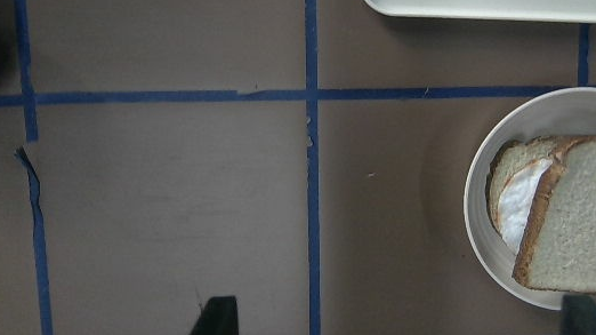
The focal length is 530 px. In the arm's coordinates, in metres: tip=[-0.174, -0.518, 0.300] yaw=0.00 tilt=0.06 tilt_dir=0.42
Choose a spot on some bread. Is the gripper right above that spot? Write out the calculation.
Bread: pixel (585, 215)
Going straight down, the gripper lands at: (351, 153)
Offset right in the picture ≈ 0.198 m
Offset up in the picture ≈ -0.053 m
Picture right, in the arm's axes = (cos(yaw), sin(yaw)) = (cos(0.00), sin(0.00)) = (1.000, 0.000)
Picture up, in the arm's axes = (-sin(yaw), cos(yaw)) = (0.000, 1.000)
Move = offset right · picture right + offset up · picture up = 0.198 · (1.000, 0.000) + (-0.053) · (0.000, 1.000) = (0.198, -0.053) m
Target = tip + move = (-0.174, -0.518) + (0.198, -0.053) = (0.024, -0.571) m
Distance to move = √(0.198² + (-0.053)²) = 0.205 m
Lined up (within 0.02 m)? 0.205 ≥ 0.02, so no
